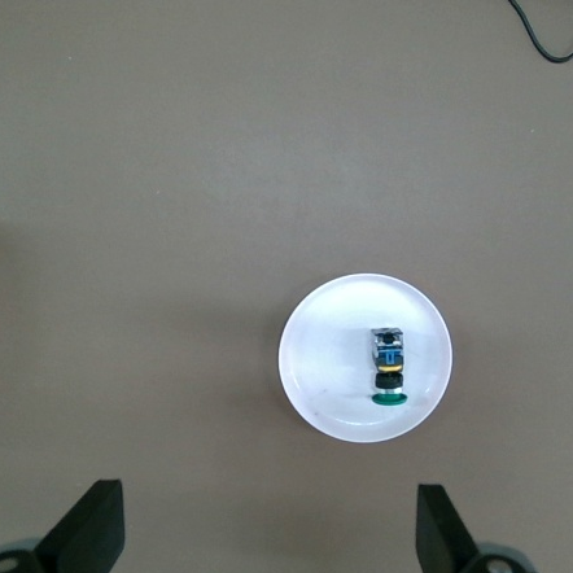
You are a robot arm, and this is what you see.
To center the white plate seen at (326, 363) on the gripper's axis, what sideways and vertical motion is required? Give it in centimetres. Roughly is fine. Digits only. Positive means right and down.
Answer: 3, 4
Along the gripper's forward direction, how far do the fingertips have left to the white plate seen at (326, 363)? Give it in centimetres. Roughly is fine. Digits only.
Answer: 38
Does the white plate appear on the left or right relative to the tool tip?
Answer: right
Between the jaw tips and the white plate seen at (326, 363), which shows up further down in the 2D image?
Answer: the jaw tips
